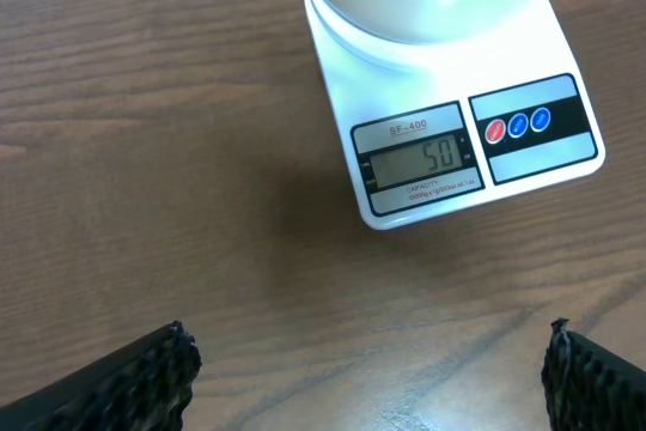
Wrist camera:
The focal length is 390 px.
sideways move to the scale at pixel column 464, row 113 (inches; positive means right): 2.1
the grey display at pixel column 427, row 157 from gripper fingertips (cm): 15.1
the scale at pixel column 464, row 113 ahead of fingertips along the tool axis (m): 0.162
